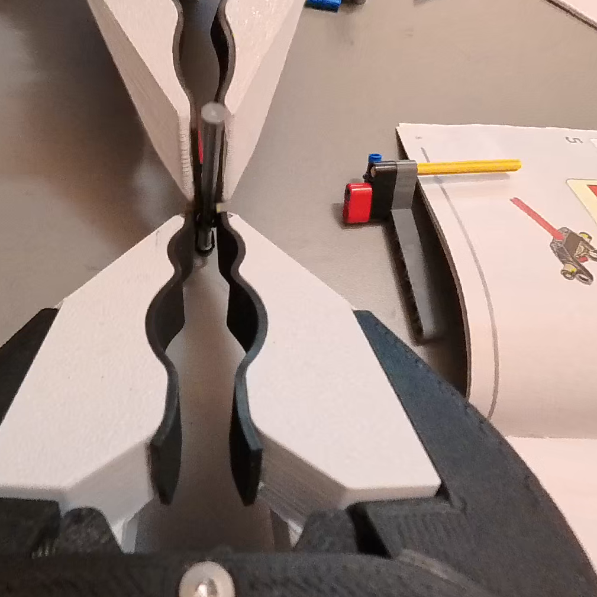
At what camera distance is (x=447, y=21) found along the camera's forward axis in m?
0.244

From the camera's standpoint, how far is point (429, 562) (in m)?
0.063

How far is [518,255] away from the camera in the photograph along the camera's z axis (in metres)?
0.174

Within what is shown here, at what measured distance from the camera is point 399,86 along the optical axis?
0.223 meters

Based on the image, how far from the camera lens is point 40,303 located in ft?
0.511

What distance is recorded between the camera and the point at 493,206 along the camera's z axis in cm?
18.6

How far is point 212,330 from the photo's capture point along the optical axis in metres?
0.165

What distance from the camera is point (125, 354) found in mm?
80

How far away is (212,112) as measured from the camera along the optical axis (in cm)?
11.8
